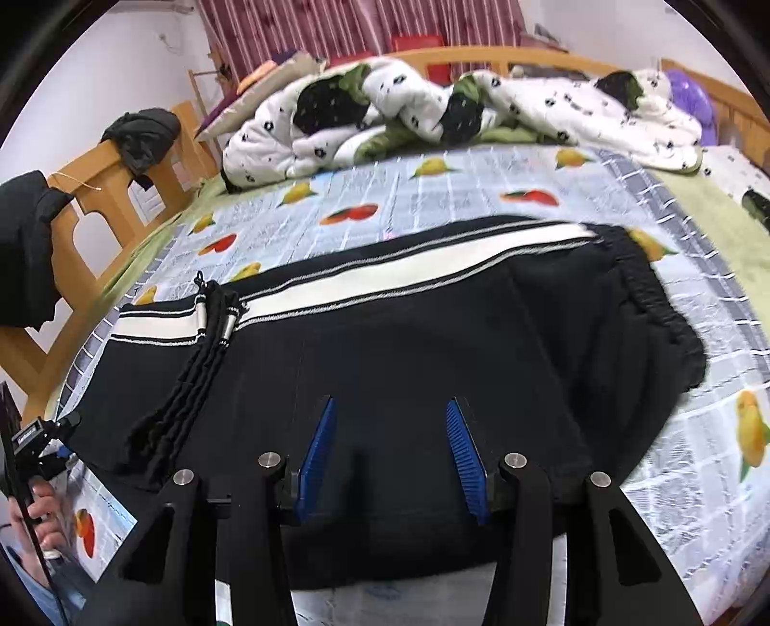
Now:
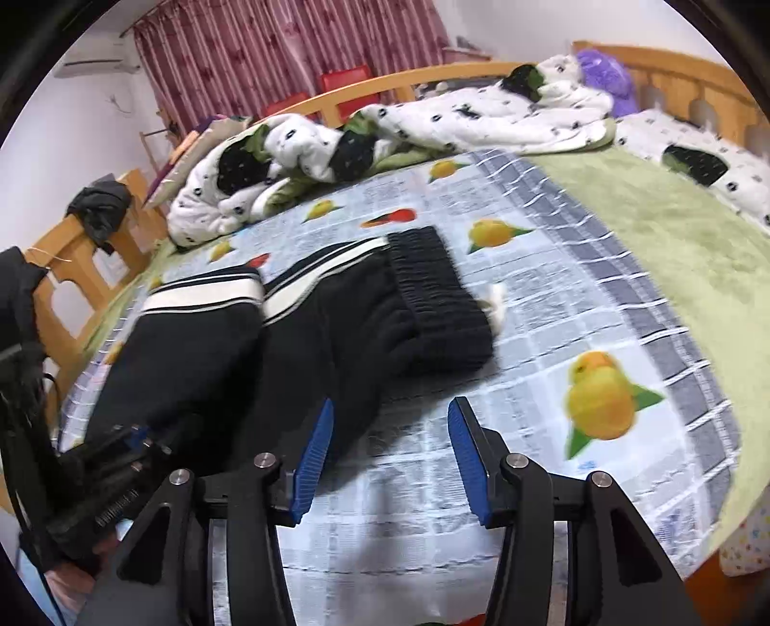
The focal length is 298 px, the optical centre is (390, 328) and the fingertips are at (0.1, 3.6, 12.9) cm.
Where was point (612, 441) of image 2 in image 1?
[756, 469]
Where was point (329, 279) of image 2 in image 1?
[524, 258]
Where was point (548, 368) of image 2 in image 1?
[722, 400]
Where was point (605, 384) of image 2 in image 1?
[753, 421]
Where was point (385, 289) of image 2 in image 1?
[622, 288]
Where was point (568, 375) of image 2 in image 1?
[735, 410]
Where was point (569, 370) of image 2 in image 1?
[734, 404]
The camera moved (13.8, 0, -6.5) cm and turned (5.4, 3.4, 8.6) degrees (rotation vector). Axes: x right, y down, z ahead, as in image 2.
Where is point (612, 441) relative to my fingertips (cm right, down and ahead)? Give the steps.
In image 1: (756, 469)
Lens distortion: too large to triangulate
Depth by eye: about 12.6 cm
Right of the camera: about 12.7 cm
Down from the camera: about 6.5 cm
Offset = (right, down, depth) - fingertips = (12.7, 6.5, 12.6) - (0.1, 3.6, 12.9) = (12.6, 2.9, -0.3) cm
Between the fingers? no
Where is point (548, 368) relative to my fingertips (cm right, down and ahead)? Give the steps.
In image 1: (722, 400)
Lens distortion: too large to triangulate
Depth by eye: about 18.0 cm
Right of the camera: about 10.7 cm
Down from the camera: about 2.7 cm
Offset = (right, down, depth) - fingertips = (10.7, 2.7, 18.0) - (0.1, 3.6, 12.9) = (10.6, -0.9, 5.1) cm
Between the fingers? no
